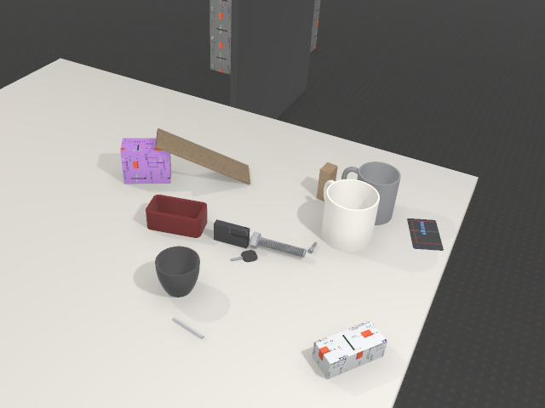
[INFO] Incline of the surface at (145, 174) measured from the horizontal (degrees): 90
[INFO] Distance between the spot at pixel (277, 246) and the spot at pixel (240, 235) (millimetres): 65
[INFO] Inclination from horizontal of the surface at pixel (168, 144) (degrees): 26
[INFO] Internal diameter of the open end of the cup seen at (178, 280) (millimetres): 64
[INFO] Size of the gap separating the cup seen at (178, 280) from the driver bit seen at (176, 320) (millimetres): 40
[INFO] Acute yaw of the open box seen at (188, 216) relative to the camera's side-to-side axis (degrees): 12
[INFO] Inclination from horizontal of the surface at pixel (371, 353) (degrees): 90
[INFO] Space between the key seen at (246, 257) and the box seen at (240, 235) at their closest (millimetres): 7
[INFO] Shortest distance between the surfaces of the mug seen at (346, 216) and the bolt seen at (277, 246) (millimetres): 52
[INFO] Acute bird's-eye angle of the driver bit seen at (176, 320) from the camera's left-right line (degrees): 36
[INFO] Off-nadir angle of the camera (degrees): 53
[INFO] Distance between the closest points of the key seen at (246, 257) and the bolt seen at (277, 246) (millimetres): 6
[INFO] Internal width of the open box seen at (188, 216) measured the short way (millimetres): 43
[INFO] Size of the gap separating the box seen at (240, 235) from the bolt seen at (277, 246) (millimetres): 5
